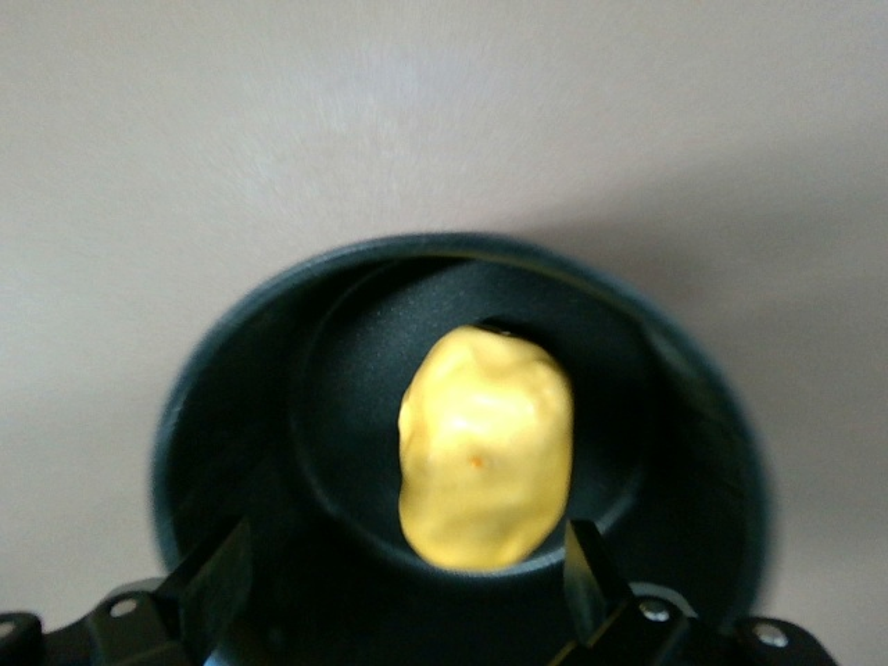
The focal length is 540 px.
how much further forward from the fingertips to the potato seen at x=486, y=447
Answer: 2.1 centimetres
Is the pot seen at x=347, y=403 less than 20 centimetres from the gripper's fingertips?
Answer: yes
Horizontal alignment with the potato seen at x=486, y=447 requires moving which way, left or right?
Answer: right
